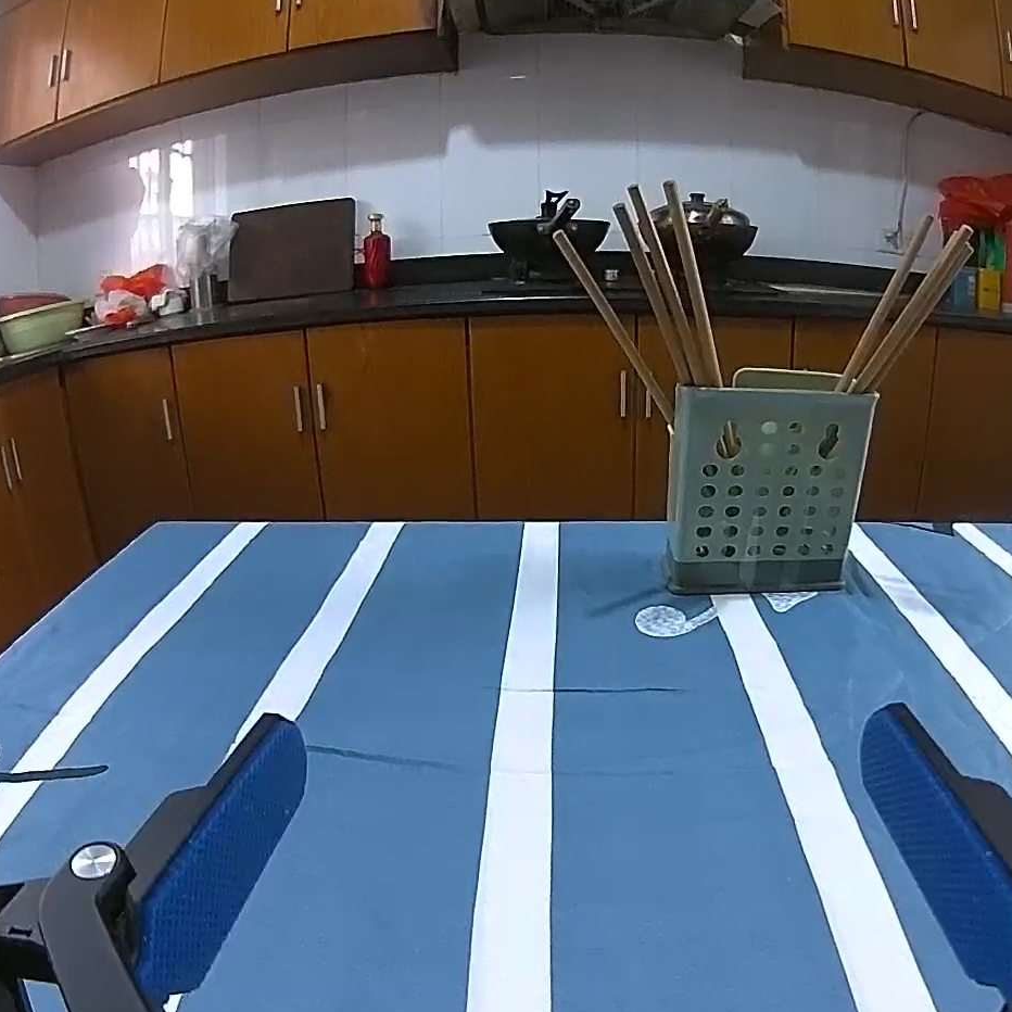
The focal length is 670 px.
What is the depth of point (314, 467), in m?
1.55
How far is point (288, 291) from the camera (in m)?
1.84
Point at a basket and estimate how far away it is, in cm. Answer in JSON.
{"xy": [770, 452], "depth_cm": 42.1}
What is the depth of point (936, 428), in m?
1.62
